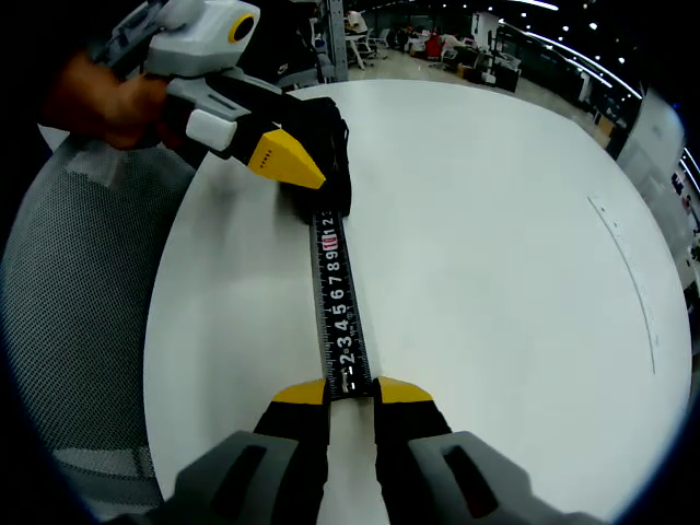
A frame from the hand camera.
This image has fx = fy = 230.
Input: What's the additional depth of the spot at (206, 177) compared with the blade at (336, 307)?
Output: Relative to the blade at (336, 307), the spot at (206, 177) is further back by 114 mm.
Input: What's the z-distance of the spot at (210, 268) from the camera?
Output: Along the camera's viewing axis, the spot at (210, 268) is 172 mm out.
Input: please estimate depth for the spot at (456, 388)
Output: The camera sees the spot at (456, 388) at a depth of 118 mm.
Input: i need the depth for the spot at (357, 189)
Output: From the viewpoint of this photo, the spot at (357, 189) is 204 mm away.
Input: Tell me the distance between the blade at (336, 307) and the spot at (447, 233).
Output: In the real scene, the blade at (336, 307) and the spot at (447, 233) are separated by 109 mm, point to point.
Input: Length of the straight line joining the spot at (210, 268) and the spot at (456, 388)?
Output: The real-world distance between the spot at (210, 268) and the spot at (456, 388) is approximately 208 mm.
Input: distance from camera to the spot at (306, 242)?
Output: The z-distance from the camera to the spot at (306, 242) is 177 mm.
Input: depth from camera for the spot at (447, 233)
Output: The distance between the camera and the spot at (447, 233) comes out to 174 mm.
